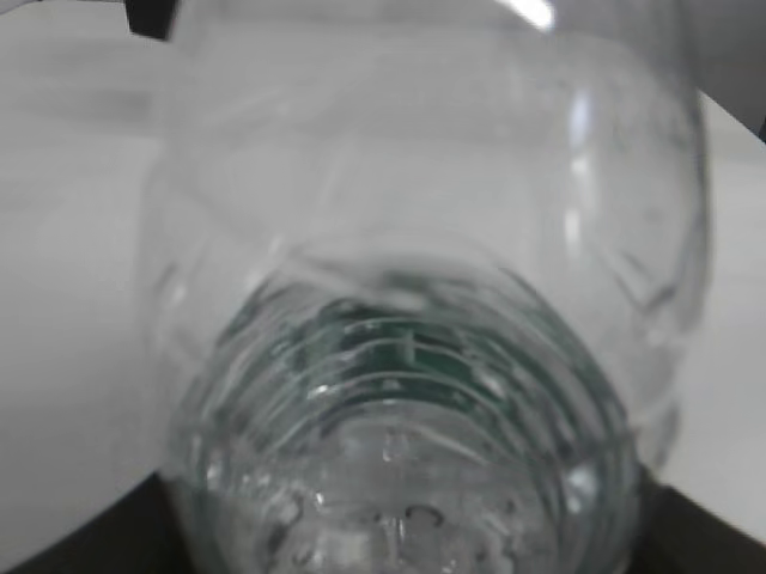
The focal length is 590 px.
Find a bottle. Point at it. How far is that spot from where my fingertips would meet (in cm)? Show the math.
Where the fingertips would meet: pixel (396, 440), depth ≈ 12.0 cm
Bottle: pixel (426, 233), depth ≈ 28.2 cm
Forward = object depth - fingertip depth = 28.2 - 12.0 = 16.2 cm
Right of the fingertips ≈ 1.8 cm
Down from the fingertips ≈ -5.1 cm
Straight-line distance = √(forward² + right² + down²) = √(16.2² + 1.8² + (-5.1)²) = 17.1 cm
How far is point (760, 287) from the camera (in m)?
0.252
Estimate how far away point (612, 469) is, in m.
0.090
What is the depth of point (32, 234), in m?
0.267
